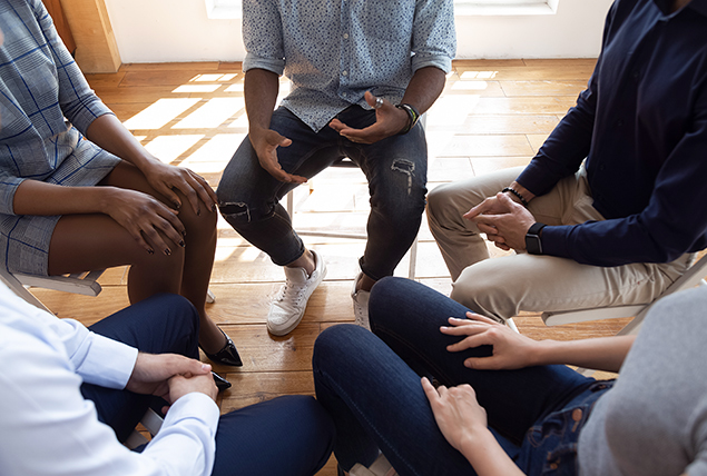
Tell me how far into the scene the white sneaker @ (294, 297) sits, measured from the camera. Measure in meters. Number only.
1.62
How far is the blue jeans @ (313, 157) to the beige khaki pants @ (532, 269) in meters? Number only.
0.63
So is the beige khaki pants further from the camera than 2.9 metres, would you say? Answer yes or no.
no
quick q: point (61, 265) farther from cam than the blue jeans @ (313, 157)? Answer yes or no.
no
